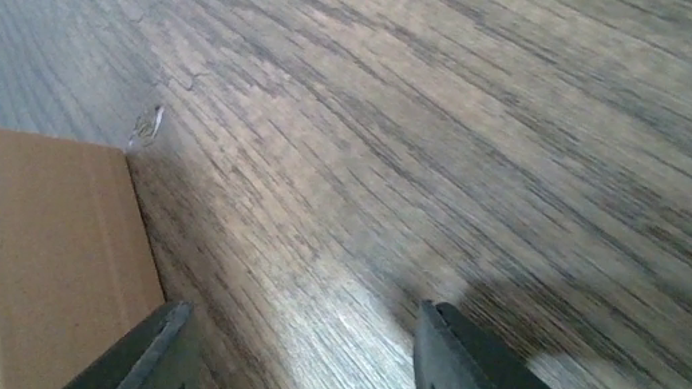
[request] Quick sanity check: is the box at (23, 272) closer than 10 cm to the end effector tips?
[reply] yes
